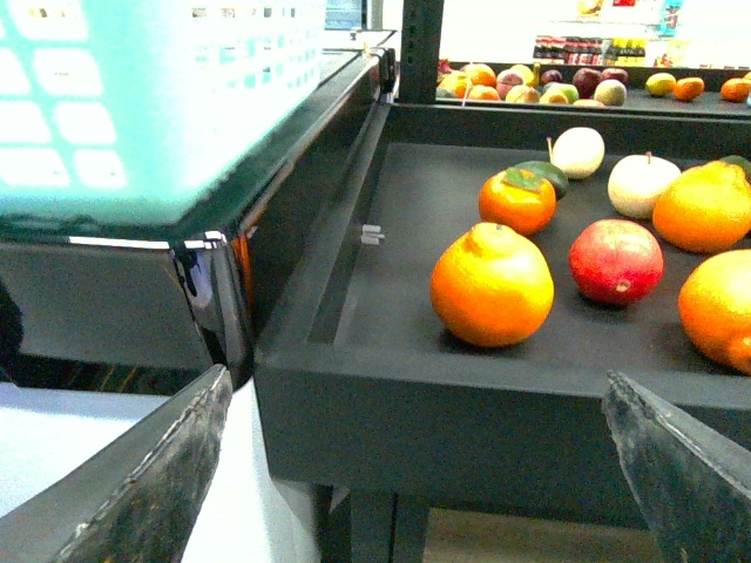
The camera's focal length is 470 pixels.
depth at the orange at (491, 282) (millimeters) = 325
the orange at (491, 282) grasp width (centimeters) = 8.7
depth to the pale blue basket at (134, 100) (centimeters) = 15.9
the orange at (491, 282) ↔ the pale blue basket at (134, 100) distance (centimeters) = 24.1
